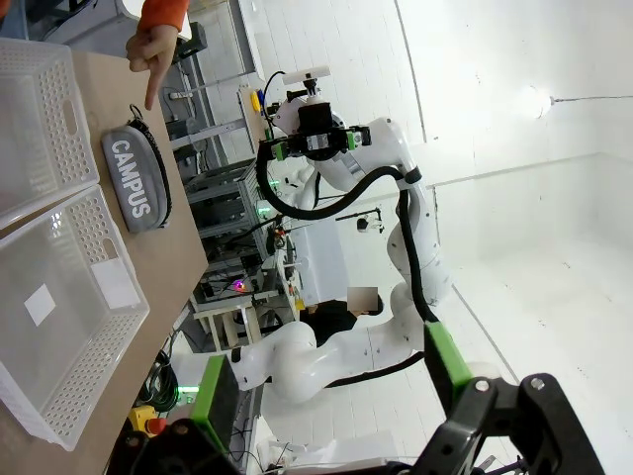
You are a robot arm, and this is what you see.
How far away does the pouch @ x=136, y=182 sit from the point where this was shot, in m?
0.609 m
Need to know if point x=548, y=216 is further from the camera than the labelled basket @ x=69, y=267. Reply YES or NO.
YES
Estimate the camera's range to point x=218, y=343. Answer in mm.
2746 mm
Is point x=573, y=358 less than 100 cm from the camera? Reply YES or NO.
NO
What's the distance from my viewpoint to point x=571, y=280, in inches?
132.7 in
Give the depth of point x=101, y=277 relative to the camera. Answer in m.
0.487 m
